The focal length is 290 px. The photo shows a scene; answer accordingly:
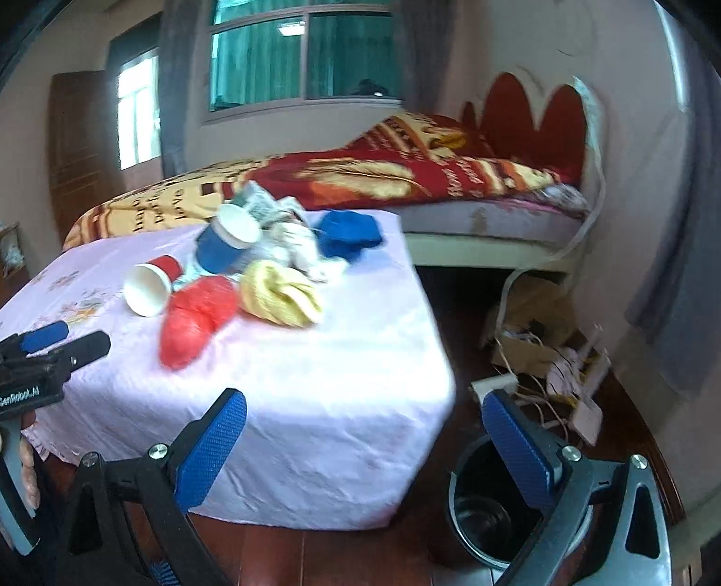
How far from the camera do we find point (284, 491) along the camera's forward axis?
27.2 centimetres

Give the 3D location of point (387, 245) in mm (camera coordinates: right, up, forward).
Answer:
(43, 75, 444)

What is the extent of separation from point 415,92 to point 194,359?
2.139 meters

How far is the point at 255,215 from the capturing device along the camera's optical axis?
379mm

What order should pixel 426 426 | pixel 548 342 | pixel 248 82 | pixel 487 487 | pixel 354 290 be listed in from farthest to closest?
pixel 248 82 > pixel 548 342 > pixel 487 487 > pixel 354 290 > pixel 426 426

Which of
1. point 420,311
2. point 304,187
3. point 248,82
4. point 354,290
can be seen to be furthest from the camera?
point 248,82

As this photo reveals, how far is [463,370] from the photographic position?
78.7cm

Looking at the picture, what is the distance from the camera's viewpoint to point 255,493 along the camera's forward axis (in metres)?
0.284

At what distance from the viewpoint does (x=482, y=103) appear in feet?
4.496

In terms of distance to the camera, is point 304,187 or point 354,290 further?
point 304,187

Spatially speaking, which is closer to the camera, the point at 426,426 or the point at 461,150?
the point at 426,426

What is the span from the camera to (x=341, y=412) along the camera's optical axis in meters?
0.197

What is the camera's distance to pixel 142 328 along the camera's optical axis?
0.265 meters

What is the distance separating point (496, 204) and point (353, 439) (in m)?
0.723

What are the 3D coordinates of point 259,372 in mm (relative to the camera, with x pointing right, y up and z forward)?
(-82, -64, 215)

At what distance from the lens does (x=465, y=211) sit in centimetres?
70.7

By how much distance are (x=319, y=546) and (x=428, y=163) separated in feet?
3.066

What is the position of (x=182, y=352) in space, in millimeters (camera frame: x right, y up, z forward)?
(-144, -46, 194)

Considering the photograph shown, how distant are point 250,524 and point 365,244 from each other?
1.867 feet

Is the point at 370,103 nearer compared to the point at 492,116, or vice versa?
the point at 492,116

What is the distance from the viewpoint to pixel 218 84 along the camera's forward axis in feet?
5.343

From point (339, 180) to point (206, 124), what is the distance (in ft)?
6.190

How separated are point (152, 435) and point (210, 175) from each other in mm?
768
